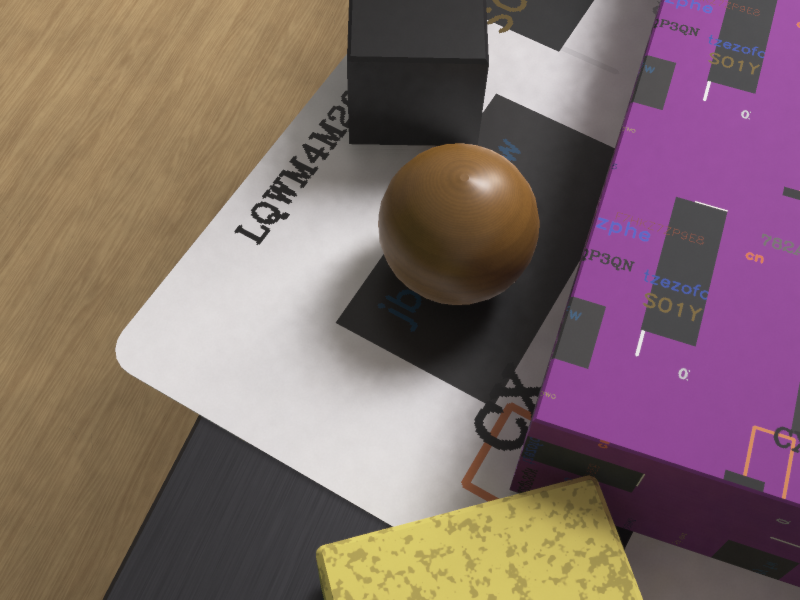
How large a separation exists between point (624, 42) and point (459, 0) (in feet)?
0.313

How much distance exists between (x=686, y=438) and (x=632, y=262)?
0.194 feet

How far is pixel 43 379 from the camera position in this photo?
108.6 cm

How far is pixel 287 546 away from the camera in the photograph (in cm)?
35.3

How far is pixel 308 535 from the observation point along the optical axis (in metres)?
0.355

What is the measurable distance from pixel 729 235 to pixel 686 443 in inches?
2.92

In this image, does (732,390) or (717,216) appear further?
(717,216)

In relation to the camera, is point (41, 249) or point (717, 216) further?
point (41, 249)

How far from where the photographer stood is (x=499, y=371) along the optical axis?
1.263 feet

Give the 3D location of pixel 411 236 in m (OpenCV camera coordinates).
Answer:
(0.004, -0.021, 0.359)

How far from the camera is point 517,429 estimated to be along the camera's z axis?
0.374 m

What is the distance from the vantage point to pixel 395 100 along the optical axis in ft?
1.334

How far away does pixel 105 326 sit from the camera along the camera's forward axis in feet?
3.664

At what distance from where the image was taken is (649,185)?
1.150 ft

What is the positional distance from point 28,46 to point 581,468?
1149mm

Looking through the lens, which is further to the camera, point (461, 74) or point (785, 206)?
point (461, 74)

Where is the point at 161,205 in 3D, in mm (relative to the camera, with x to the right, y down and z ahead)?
(-263, -104, 1191)
